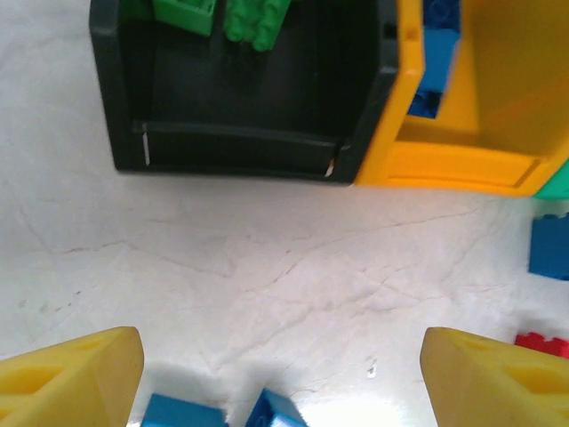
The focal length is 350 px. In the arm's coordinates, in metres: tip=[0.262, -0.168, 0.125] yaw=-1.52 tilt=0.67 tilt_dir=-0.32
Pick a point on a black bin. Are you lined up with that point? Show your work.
Black bin: at (241, 151)
Where the gripper would land if lowered vertically: (229, 307)
Error right in the image ≈ -0.001 m
Error up in the image ≈ 0.076 m
Image right, in the arm's axes = (cos(yaw), sin(yaw)) = (cos(-1.52), sin(-1.52)) = (0.051, -0.999)
Image up, in the arm's axes = (-sin(yaw), cos(yaw)) = (0.999, 0.051)
Move = error right × image right + error up × image up = -0.001 × (0.051, -0.999) + 0.076 × (0.999, 0.051) = (0.076, 0.005) m
Target = tip + move = (0.262, -0.168) + (0.076, 0.005) = (0.338, -0.163) m
Distance to move = √(0.076² + 0.005²) = 0.076 m
Lined up (within 0.02 m)? 0.076 ≥ 0.02, so no
